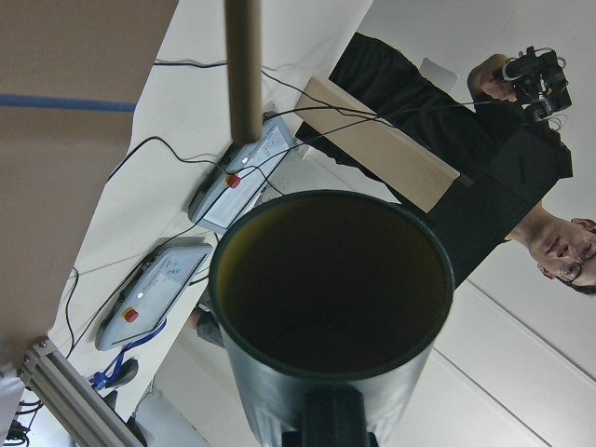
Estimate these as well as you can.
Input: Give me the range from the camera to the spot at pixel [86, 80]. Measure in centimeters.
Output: Around 38 cm
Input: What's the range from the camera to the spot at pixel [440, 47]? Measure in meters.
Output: Around 2.08 m
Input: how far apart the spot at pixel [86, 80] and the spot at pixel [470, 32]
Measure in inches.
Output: Around 81 in
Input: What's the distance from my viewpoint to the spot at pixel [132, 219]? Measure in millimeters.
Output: Around 790 mm
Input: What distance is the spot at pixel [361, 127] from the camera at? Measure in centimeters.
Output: Around 96 cm
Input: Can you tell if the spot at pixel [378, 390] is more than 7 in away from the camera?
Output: No
